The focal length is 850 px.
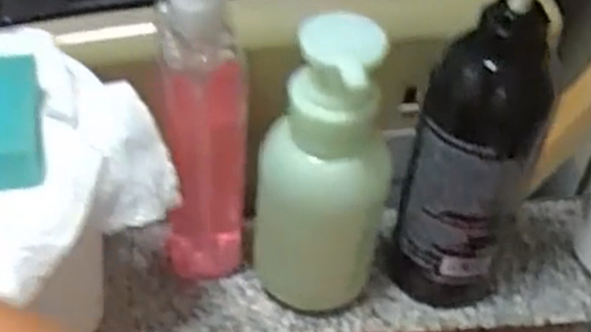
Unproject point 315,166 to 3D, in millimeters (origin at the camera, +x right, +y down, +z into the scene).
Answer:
(10, 0, 474)

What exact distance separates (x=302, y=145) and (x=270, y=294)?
0.128m

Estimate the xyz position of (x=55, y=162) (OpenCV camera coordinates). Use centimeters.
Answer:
(-12.0, -0.2, 41.3)

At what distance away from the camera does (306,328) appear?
1.782ft

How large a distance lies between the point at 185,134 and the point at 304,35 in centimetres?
10.8

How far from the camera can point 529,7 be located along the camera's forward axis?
0.435m

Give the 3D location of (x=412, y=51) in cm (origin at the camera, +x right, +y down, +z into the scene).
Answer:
(7.2, -7.3, 55.2)

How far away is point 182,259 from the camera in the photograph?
1.848 feet

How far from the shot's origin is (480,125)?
470mm

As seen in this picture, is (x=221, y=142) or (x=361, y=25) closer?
(x=361, y=25)

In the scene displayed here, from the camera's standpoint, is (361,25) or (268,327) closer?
(361,25)

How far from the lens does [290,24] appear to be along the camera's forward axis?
20.82 inches

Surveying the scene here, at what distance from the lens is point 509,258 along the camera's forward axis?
58.9cm

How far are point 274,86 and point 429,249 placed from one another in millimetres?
138

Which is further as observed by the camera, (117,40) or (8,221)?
(117,40)

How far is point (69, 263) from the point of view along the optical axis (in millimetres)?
457

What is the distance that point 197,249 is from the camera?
56.1 centimetres

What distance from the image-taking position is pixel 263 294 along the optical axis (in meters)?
0.555

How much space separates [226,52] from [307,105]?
5.5 cm

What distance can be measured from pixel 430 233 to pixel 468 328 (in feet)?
0.266

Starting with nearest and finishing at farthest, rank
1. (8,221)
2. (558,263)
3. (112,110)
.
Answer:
(8,221) → (112,110) → (558,263)

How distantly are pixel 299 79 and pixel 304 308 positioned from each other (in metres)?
0.171

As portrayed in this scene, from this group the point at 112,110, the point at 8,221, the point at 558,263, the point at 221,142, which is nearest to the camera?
the point at 8,221
